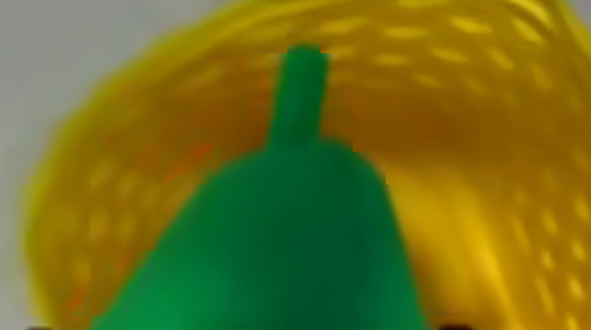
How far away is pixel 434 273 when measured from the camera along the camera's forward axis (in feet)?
1.014

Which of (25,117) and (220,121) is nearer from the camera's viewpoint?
(220,121)

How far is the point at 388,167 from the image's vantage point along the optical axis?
31.3 cm

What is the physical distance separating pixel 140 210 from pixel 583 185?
14.7 cm

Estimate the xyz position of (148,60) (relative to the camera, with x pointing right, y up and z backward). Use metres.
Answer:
(-0.042, 0.030, -0.227)

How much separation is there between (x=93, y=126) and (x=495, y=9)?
12.6 cm

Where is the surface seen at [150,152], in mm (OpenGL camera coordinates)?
(-44, 4, -242)

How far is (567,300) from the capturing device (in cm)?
28.2

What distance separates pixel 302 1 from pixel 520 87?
0.260 ft

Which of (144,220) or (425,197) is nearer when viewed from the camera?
(144,220)

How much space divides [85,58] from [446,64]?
0.517 feet

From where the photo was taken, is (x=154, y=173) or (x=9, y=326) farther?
(x=9, y=326)

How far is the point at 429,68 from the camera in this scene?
0.870ft

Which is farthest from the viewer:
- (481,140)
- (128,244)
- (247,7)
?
(481,140)

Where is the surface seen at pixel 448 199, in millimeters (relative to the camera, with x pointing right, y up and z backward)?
(60, -14, -312)

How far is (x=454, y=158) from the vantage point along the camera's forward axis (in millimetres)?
302

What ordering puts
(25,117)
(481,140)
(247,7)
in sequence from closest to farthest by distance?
(247,7) → (481,140) → (25,117)

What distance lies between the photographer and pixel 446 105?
0.917 ft

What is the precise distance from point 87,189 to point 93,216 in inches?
0.41

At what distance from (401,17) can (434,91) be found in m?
0.040

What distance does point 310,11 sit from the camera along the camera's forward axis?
0.233 meters

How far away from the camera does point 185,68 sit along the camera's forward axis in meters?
0.227

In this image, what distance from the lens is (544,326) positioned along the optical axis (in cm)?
29.5
